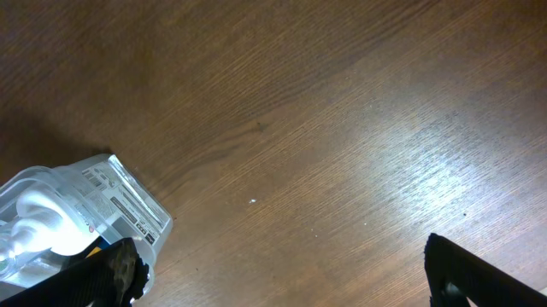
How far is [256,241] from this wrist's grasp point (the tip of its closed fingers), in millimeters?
246

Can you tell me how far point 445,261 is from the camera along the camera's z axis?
0.082 metres

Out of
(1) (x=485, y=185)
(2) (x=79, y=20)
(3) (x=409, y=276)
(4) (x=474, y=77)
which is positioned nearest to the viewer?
(2) (x=79, y=20)

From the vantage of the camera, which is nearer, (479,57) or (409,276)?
(479,57)

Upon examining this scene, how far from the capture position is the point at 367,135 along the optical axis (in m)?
0.299

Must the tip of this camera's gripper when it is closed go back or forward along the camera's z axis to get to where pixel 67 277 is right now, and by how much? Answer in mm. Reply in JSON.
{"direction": "back", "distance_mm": 28}

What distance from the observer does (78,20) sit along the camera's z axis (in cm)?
26.4

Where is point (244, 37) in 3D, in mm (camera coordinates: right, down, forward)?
(-26, -113, 271)

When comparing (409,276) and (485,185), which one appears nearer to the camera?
(485,185)

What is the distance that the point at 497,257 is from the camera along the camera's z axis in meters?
0.341

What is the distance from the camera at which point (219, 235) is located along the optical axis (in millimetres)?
326

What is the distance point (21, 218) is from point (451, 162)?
0.398 metres

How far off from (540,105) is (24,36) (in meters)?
0.531

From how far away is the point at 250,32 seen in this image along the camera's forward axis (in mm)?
270

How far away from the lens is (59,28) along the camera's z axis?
26.5 centimetres

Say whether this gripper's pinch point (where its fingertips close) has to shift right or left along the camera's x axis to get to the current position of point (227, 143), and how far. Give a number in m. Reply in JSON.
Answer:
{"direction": "left", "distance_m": 0.046}

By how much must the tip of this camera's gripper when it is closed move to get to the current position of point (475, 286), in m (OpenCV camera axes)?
(0.052, -0.001, -0.025)

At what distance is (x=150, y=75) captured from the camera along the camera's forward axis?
0.913ft

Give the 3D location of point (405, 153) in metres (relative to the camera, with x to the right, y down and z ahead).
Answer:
(0.148, 0.002, 0.305)

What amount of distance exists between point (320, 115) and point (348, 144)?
44 mm

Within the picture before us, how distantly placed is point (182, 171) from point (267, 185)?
0.313 feet

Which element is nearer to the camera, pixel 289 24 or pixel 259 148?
pixel 289 24

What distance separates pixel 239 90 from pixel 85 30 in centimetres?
15.9

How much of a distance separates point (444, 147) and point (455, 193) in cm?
5.8

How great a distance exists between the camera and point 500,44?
0.910ft

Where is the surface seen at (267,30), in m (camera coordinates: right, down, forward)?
(-0.003, -0.120, 0.270)

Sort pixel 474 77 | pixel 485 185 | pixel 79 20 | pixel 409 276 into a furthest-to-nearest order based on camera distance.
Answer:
pixel 409 276 > pixel 485 185 > pixel 474 77 > pixel 79 20
